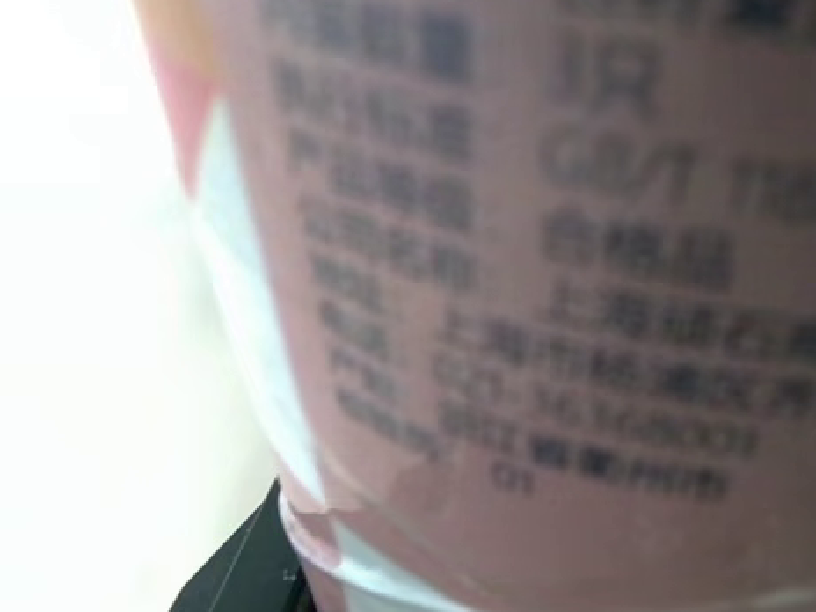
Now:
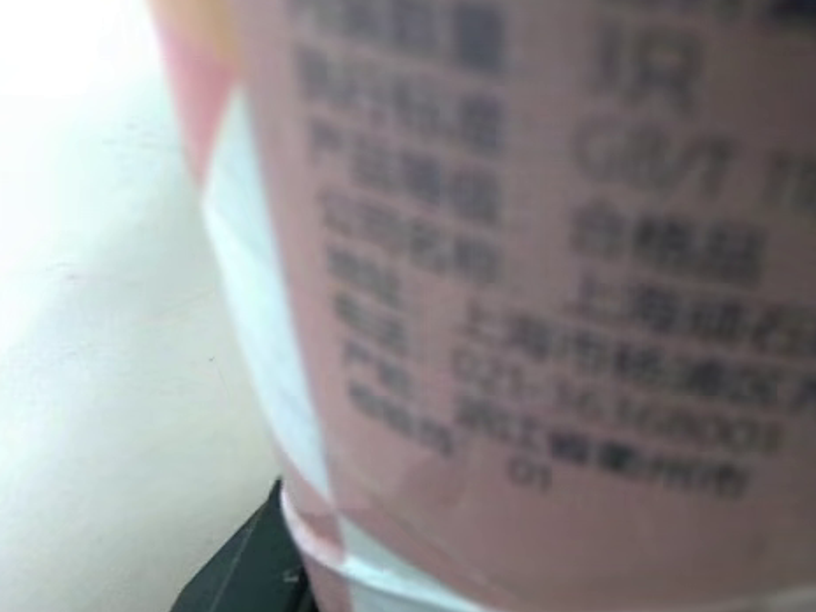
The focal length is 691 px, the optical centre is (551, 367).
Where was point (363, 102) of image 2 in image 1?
moved
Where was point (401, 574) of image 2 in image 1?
moved
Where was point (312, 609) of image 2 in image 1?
on the gripper
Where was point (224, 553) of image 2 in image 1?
on the gripper
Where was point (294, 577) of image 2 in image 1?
on the gripper
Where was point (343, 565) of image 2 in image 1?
on the gripper
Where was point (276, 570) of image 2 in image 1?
on the gripper
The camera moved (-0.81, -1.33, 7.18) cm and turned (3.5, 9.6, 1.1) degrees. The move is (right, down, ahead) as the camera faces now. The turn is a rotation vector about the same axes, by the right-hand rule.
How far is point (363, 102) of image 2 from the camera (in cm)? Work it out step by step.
Match in image 1: it moved, so can't triangulate
Depth ≈ 4.1 cm
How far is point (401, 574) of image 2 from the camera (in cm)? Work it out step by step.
Match in image 1: it moved, so can't triangulate
Depth ≈ 5.3 cm
